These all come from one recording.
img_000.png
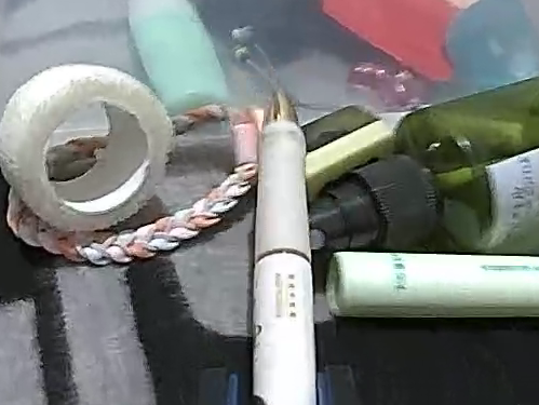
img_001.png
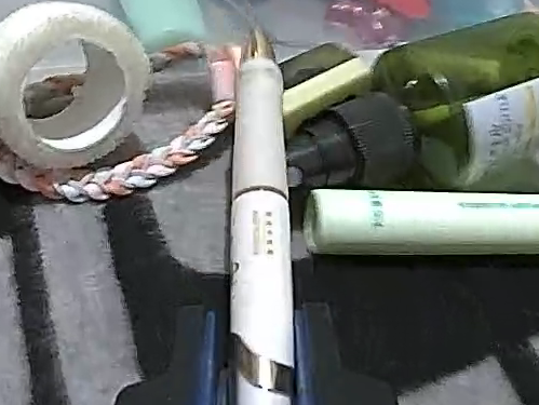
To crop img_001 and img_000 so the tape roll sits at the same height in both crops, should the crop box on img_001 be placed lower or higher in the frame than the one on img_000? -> Higher
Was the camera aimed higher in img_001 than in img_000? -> No
